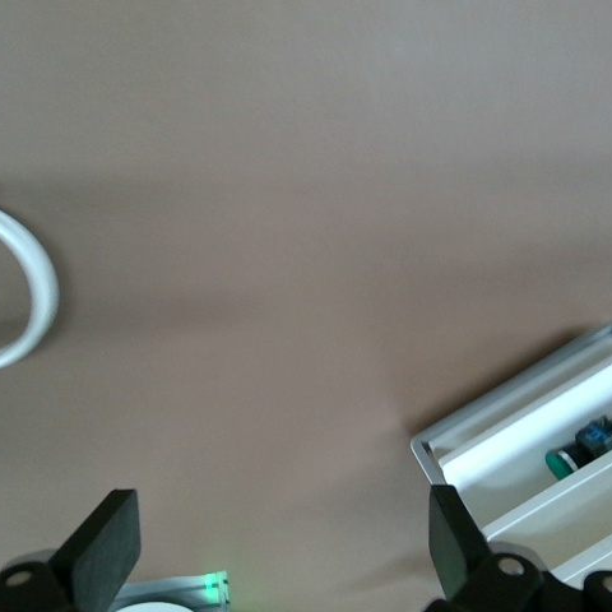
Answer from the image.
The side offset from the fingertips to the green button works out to eleven inches right.
